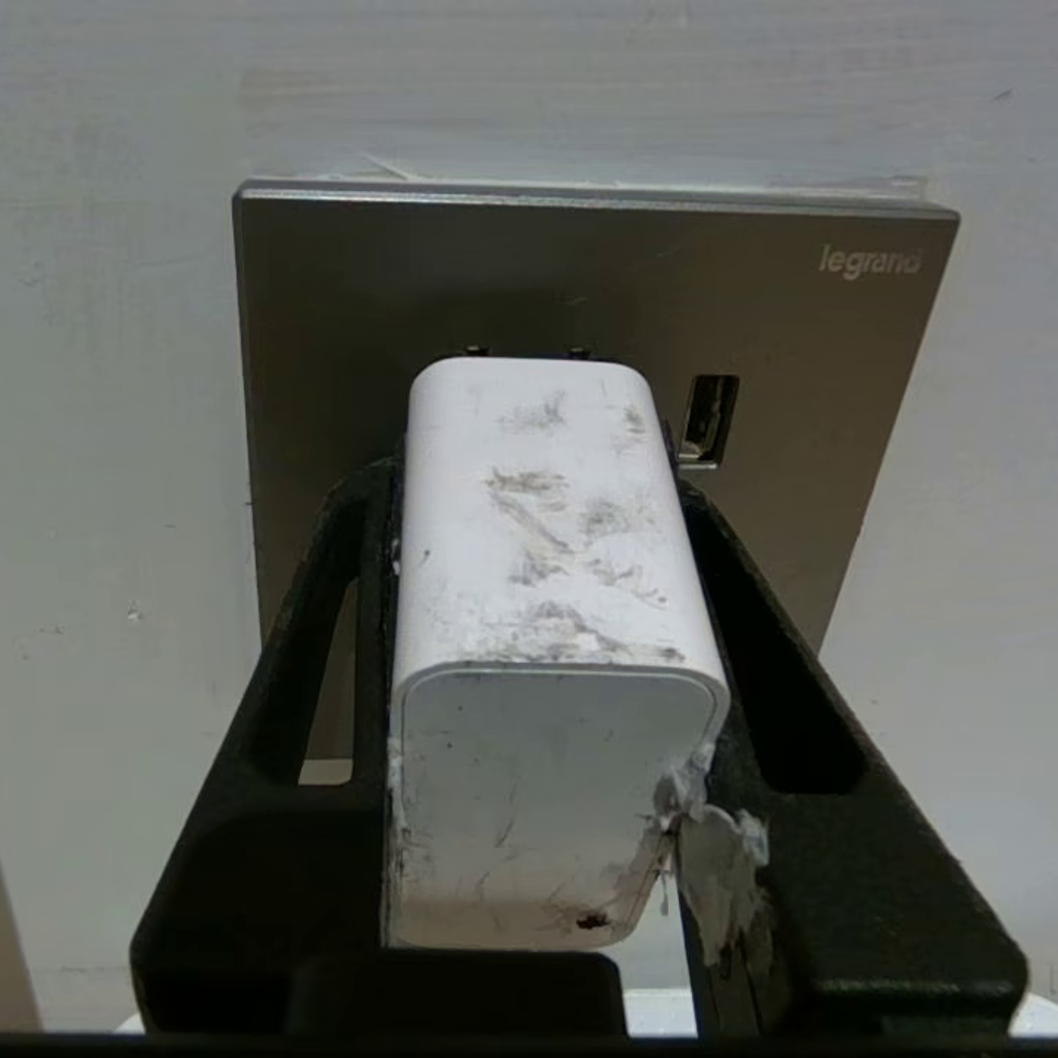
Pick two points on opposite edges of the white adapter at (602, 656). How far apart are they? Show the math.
Real span ≈ 2.9 cm
Edges: (394, 650), (722, 661)
Span in the image = √((722 - 394)² + (661 - 650)²) = 328 px
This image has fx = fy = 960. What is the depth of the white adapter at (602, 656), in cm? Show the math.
Depth = focal length × real span / span in the image = 960 × 2.9 / 328 = 8.5 cm
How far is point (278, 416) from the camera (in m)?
0.13
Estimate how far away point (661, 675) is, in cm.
8.4
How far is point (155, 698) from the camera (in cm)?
16.7
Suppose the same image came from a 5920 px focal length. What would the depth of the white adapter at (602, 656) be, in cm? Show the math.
Depth = focal length × real span / span in the image = 5920 × 2.9 / 328 = 52.3 cm
